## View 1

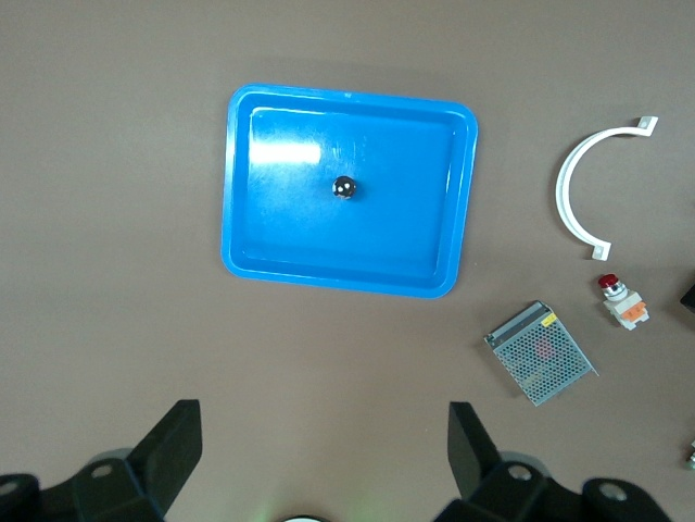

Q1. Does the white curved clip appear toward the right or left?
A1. Right.

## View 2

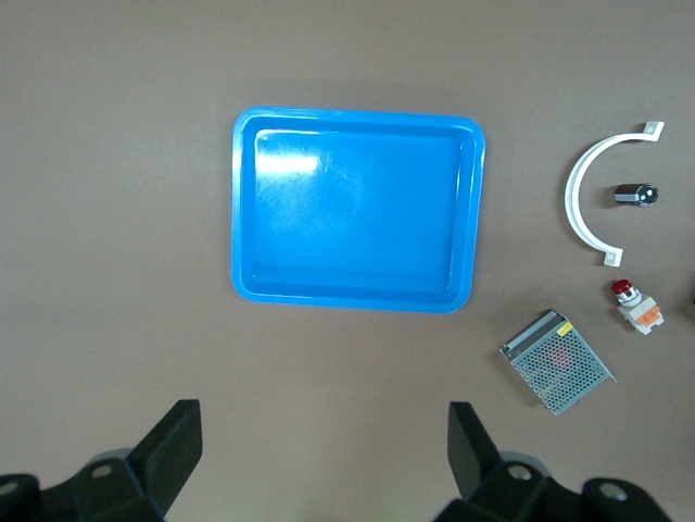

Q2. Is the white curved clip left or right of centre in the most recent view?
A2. Right.

